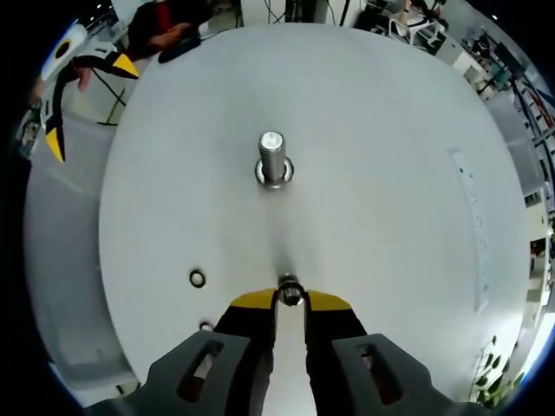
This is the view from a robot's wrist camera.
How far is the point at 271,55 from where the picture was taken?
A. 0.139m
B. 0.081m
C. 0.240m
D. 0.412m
C.
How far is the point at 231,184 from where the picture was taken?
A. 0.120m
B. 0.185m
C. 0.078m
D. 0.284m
B.
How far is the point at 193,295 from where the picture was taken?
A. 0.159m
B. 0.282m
A.
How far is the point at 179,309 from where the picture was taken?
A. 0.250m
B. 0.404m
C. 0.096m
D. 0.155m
D.
